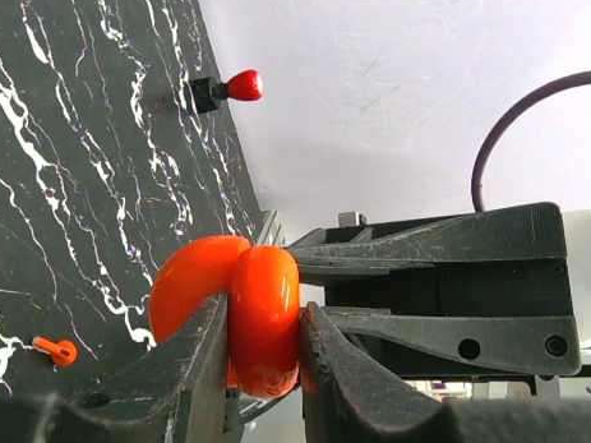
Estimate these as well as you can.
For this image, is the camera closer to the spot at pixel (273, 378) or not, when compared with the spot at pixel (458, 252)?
yes
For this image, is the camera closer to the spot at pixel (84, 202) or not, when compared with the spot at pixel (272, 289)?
no
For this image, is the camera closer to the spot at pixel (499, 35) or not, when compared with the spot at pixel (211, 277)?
no
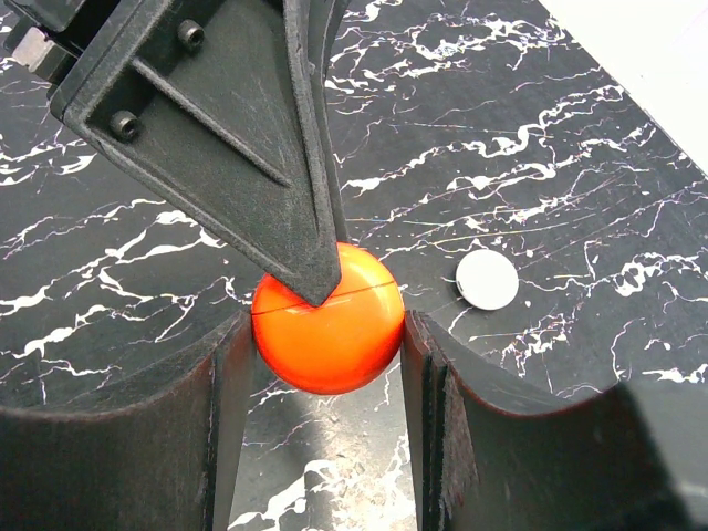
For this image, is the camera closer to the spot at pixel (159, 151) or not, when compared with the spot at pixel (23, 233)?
yes
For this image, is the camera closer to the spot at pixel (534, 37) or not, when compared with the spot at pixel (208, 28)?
no
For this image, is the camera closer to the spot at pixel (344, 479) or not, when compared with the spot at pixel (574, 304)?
yes
